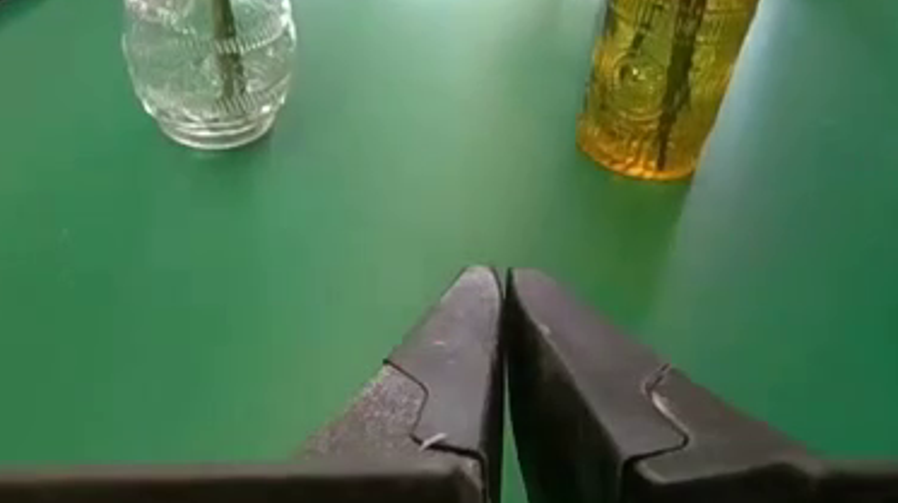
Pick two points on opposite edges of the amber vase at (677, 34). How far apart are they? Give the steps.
True size: about 5.8 cm
Opposite edges: (606, 18), (737, 49)
Apparent size = sqrt((737 - 606)^2 + (49 - 18)^2) = 135 px
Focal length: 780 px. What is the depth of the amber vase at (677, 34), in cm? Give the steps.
Depth = focal length * true size / apparent size = 780 * 5.8 / 135 = 33.5 cm
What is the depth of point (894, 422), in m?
0.27
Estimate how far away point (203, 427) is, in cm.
24.1
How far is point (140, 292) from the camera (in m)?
0.28
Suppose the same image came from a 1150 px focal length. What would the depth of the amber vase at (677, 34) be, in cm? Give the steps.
Depth = focal length * true size / apparent size = 1150 * 5.8 / 135 = 49.4 cm
